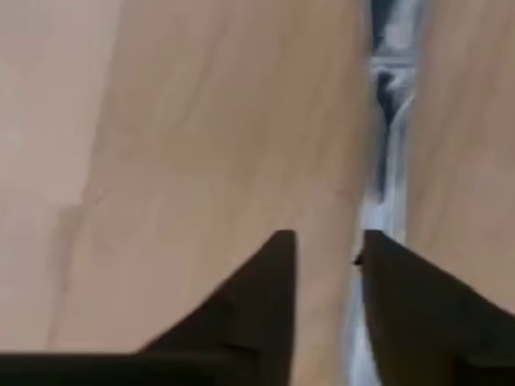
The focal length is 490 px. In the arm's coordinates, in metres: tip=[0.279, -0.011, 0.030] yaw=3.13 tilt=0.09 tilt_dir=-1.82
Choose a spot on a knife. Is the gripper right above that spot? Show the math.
Knife: pixel (385, 90)
Where the gripper would land: (321, 200)
Gap right in the image ≈ 0.018 m
Gap up in the image ≈ 0.032 m
Image right, in the arm's axes = (cos(yaw), sin(yaw)) = (cos(3.13), sin(3.13)) = (-1.000, 0.012)
Image up, in the arm's axes = (-sin(yaw), cos(yaw)) = (-0.012, -1.000)
Move = gap right * image right + gap up * image up = 0.018 * (-1.000, 0.012) + 0.032 * (-0.012, -1.000) = (-0.018, -0.032) m
New position = tip + move = (0.279, -0.011) + (-0.018, -0.032) = (0.261, -0.043) m
Length of the move = sqrt((-0.018)^2 + (-0.032)^2) = 0.037 m
Lined up (within 0.02 m)? 0.037 >= 0.02, so no
